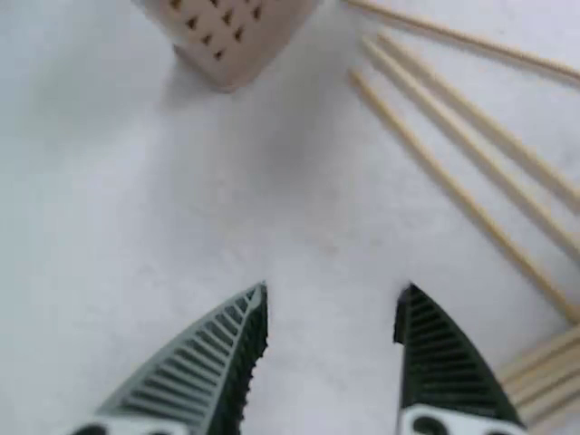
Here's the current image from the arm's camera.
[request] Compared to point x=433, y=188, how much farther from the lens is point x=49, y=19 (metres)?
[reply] 0.101 metres
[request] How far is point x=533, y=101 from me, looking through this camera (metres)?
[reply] 0.212 metres
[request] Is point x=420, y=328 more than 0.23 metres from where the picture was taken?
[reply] nope
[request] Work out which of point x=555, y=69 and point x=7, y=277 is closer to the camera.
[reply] point x=555, y=69
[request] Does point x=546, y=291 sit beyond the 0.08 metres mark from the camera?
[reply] yep
